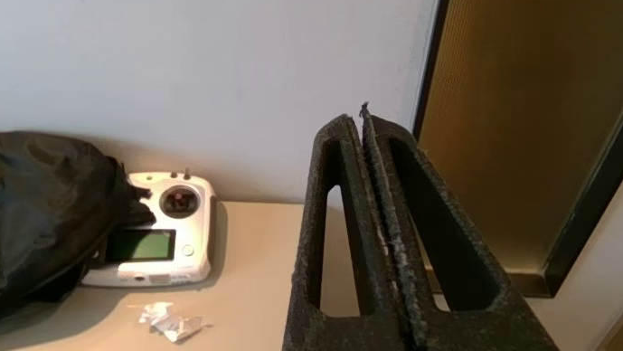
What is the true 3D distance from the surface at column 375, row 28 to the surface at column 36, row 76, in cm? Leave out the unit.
43.0

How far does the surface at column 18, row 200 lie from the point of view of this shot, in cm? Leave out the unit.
71.9

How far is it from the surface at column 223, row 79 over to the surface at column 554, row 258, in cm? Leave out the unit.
68.7

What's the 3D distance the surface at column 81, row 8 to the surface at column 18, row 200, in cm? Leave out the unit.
25.5

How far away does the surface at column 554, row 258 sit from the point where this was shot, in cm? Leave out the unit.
105.9

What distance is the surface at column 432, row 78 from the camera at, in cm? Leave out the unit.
72.7

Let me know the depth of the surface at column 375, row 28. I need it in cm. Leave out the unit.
67.3

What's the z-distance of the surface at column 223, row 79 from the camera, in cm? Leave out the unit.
72.9

